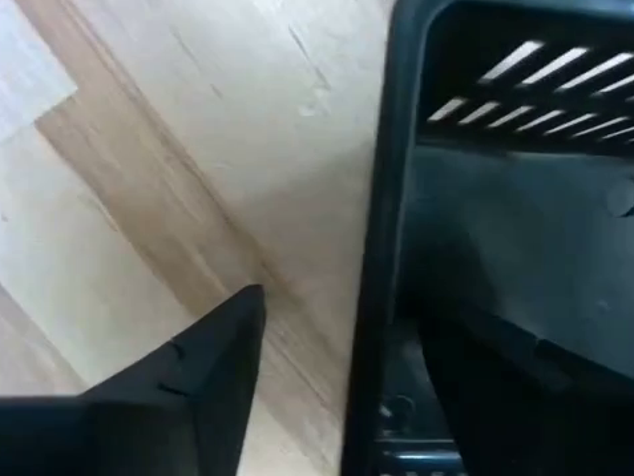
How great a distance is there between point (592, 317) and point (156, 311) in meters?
0.108

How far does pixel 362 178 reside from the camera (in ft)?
0.348

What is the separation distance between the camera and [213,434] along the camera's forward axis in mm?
68

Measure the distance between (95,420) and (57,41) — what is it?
0.091 meters

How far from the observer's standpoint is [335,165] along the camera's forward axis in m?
0.105

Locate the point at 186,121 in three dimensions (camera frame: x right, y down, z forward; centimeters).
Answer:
(-3.0, -2.7, 9.9)

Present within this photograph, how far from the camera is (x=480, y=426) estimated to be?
0.253 ft

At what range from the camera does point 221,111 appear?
3.92 inches

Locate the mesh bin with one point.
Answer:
(549,238)

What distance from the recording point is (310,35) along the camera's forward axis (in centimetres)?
9.9

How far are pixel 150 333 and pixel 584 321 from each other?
0.352 feet

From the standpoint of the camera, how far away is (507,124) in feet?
0.291

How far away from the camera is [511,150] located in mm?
99

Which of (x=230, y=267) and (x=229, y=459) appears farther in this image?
(x=230, y=267)

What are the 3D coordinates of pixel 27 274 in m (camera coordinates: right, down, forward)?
(-0.069, 0.009, 0.101)

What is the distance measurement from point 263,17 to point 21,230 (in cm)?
7.5

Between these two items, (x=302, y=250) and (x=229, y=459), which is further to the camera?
(x=302, y=250)
